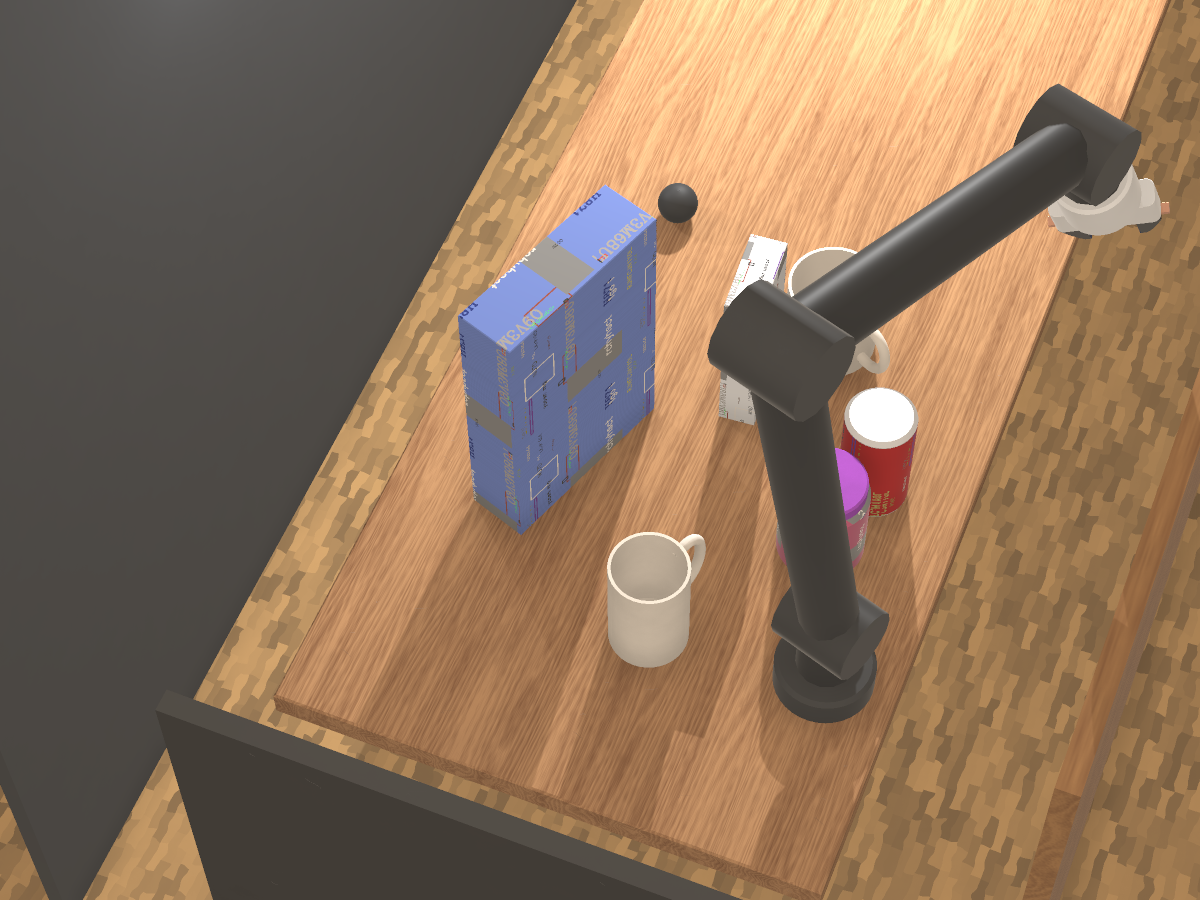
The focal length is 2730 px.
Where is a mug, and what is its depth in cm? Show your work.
Pixel: (651, 579)
Edges: (651, 666), (657, 533)
Size in pixels = √((657 - 651)² + (666 - 533)²) = 133 px
Real size ≈ 12.4 cm
Depth = focal length × real size / size in pixels = 2730 × 12.4 / 133 = 254.5 cm
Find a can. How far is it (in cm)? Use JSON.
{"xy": [882, 443], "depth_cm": 242.2}
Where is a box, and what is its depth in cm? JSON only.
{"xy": [560, 358], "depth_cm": 236.0}
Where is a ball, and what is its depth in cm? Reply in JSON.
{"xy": [677, 203], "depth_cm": 268.4}
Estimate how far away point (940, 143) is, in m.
2.769
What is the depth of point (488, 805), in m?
3.197
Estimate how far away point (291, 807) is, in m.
2.230
